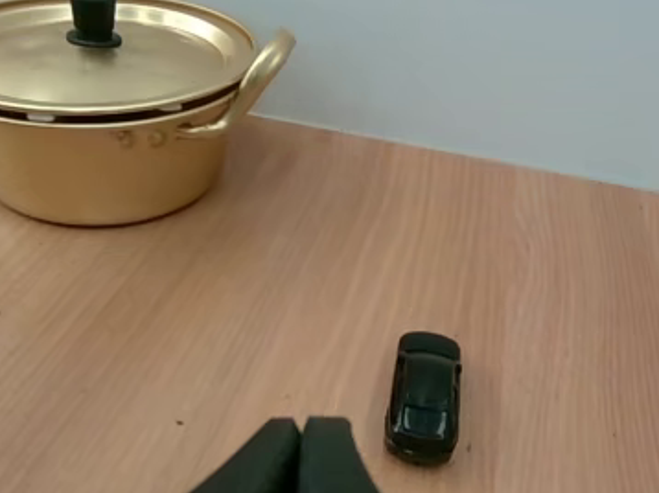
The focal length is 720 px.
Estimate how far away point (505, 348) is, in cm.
33.1
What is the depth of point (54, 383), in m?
0.280
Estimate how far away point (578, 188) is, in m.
0.468
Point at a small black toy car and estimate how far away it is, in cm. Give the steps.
Pixel: (426, 392)
Endpoints: (391, 394), (458, 403)
Span in pixels = sqrt((458 - 391)**2 + (403 - 394)**2) = 68 px
Real span ~ 2.6 cm
Depth = focal length * real span / span in pixels = 720 * 2.6 / 68 = 27.5 cm
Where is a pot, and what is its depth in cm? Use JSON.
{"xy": [89, 127], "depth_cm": 31.7}
